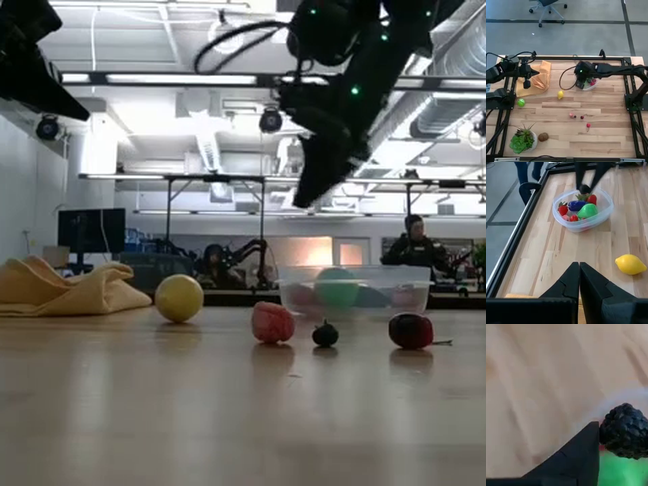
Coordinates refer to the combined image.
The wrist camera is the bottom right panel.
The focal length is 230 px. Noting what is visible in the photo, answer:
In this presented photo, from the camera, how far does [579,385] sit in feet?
0.803

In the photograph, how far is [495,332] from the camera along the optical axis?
0.843 ft

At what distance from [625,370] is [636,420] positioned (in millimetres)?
157

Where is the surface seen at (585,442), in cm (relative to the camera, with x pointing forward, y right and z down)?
(8.3, 0.7, 1.3)

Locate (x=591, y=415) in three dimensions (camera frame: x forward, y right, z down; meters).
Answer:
(0.239, 0.026, 0.011)

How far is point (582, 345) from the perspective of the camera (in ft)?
0.828

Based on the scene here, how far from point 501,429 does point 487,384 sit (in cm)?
4.9

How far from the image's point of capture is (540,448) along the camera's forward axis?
0.770ft

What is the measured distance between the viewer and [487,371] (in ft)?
0.819

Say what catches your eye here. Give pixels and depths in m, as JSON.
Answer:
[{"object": "small black berry", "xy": [627, 430], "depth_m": 0.098}]

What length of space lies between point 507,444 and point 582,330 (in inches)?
5.68

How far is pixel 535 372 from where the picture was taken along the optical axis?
0.814ft

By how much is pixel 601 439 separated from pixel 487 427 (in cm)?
16.3

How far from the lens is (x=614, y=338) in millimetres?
253

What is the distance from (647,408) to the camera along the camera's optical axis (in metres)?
0.238

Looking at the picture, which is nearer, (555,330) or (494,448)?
(494,448)
